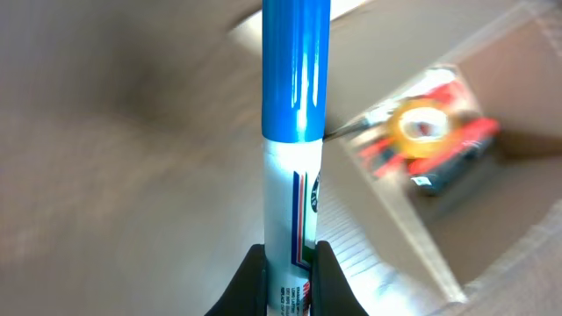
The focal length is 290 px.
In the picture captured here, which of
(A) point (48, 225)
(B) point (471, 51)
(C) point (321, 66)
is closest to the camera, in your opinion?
(C) point (321, 66)

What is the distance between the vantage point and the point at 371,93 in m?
0.296

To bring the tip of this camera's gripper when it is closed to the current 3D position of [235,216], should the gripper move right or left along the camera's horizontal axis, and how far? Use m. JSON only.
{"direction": "left", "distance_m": 0.043}

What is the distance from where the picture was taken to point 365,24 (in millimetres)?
302

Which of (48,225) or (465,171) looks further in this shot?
(465,171)

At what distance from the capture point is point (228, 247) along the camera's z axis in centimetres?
26.1

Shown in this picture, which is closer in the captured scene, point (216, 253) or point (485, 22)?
point (216, 253)

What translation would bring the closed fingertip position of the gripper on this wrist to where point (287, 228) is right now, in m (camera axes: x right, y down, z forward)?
(0.002, -0.016, -0.024)

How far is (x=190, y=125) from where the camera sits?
0.868 ft

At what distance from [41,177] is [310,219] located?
272 millimetres

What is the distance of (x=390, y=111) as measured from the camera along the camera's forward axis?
28.6cm

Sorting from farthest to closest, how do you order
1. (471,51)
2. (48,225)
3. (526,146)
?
(471,51) > (526,146) > (48,225)

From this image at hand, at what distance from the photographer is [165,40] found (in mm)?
267

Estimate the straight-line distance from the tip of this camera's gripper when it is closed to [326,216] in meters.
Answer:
0.189

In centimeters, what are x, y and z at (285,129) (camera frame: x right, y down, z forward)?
(0.1, -0.7, 6.4)

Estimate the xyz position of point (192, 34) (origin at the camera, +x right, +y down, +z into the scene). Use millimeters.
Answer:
(-86, -119, 271)

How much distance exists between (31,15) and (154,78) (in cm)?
11.7

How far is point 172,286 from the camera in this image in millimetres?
251

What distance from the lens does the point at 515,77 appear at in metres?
0.326

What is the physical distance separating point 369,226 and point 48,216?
0.289 meters

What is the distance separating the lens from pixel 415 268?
0.288 m

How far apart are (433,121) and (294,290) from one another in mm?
251

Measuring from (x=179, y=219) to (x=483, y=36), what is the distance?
0.384 m

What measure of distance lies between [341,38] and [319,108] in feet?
0.863

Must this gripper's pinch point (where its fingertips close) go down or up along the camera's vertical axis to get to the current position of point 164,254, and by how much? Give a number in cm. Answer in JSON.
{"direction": "down", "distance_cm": 5.2}

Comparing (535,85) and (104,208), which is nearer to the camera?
(104,208)

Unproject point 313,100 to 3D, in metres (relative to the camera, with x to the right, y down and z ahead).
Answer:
(0.007, -0.013, 0.063)
